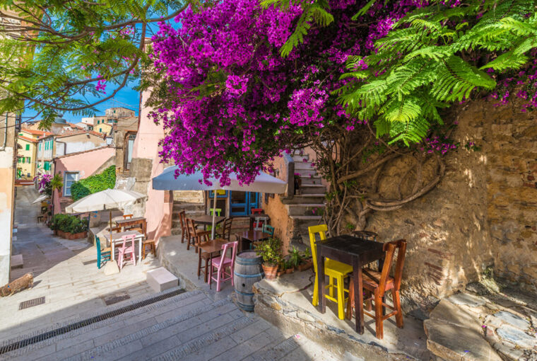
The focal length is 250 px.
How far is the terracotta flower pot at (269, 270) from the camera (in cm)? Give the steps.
Opposite edges: (261, 266), (278, 266)
Real size ≈ 28.8 cm
Apparent size = 278 − 261 = 17 px
Depth = focal length × real size ÷ apparent size = 250 × 28.8 ÷ 17 = 423.5 cm
